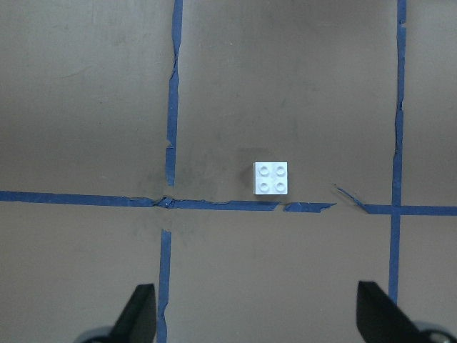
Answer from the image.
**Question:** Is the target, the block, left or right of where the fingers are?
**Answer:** Pretty sure it's right.

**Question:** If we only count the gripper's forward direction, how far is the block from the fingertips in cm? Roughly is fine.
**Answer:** Still 17 cm.

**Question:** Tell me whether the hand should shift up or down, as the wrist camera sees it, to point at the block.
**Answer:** Go up to aim at the block.

